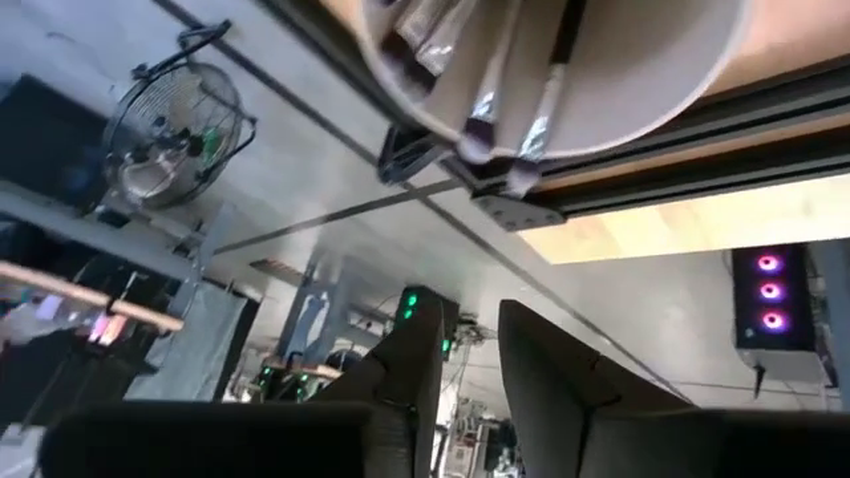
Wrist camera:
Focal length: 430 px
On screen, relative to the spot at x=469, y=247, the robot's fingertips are lower.
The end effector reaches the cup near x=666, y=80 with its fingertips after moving 5.0 cm to the right, 5.7 cm up and 1.9 cm forward.
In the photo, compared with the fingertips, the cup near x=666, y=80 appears higher.
